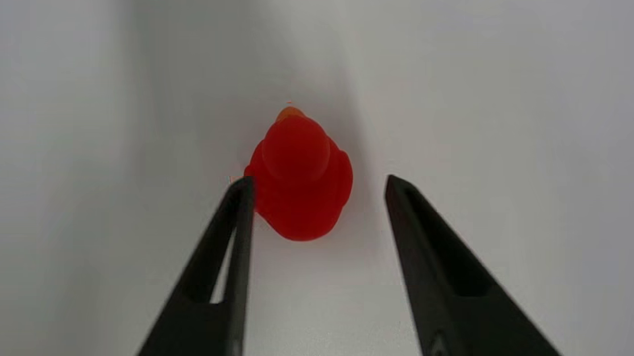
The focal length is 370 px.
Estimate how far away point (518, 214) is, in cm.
18.2
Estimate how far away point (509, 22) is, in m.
0.19
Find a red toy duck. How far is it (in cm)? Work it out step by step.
Position in the image: (299, 181)
Edge pixels: (269, 224), (329, 137)
Size in the image = sqrt((329 - 269)**2 + (224 - 137)**2) = 106 px
Physical size ~ 4.3 cm
Depth = focal length * physical size / size in the image = 370 * 4.3 / 106 = 15.0 cm
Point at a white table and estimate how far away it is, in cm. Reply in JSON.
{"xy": [41, 221], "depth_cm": 17.5}
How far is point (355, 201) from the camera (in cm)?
18.0
